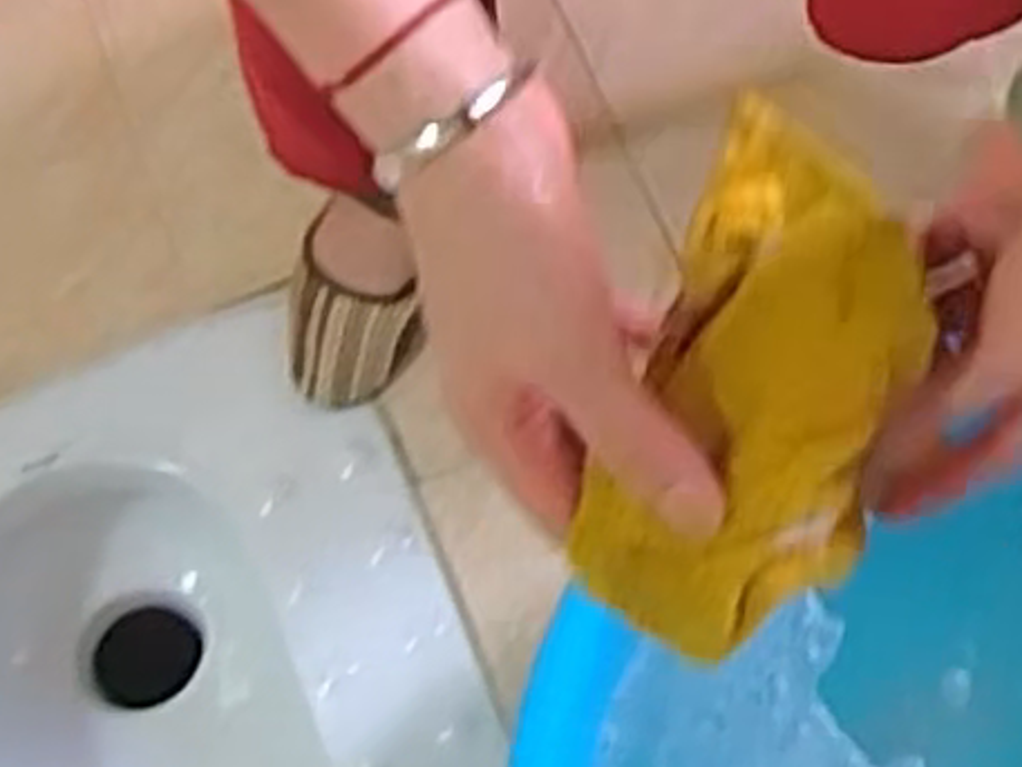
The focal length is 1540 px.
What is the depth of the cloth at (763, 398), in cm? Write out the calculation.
Edge pixels: (863, 176), (663, 644)
Physical span ≈ 13.8 cm
Span in the image = sqrt((863 - 663)^2 + (644 - 176)^2) = 509 px
Distance = focal length * physical span / span in the image = 1540 * 13.8 / 509 = 41.8 cm
